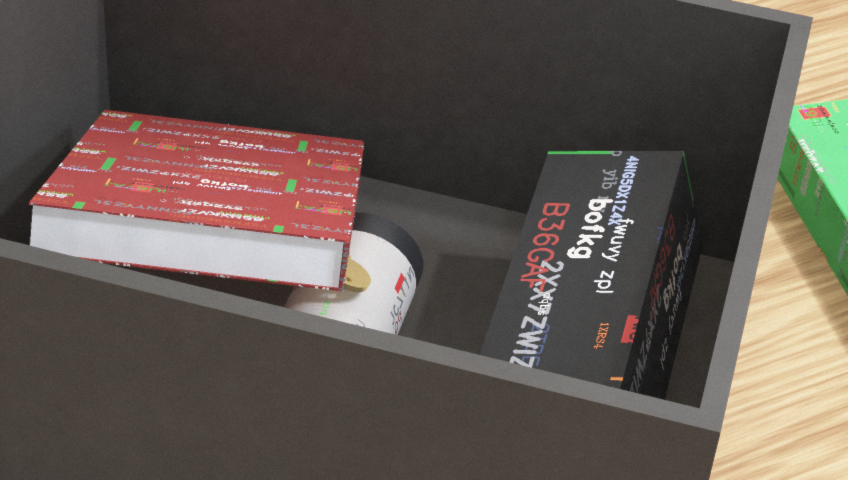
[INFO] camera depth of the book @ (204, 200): 36.3 inches.
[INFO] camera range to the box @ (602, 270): 37.8 inches.
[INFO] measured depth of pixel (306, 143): 42.0 inches.
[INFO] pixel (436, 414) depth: 32.3 inches.
